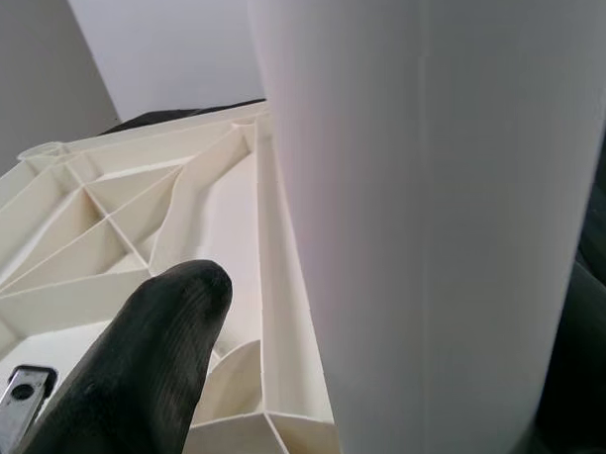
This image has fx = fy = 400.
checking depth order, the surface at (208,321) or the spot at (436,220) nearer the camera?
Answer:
The spot at (436,220)
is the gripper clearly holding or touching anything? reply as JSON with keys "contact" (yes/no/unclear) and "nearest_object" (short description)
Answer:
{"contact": "unclear", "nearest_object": "large smooth white tapered piece"}
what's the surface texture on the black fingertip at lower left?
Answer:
It has fine parallel ridges running along it.
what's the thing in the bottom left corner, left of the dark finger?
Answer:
It's a small silver metal piece with a dark round hole or fastener in it.
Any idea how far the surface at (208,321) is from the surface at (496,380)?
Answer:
5.3 centimetres
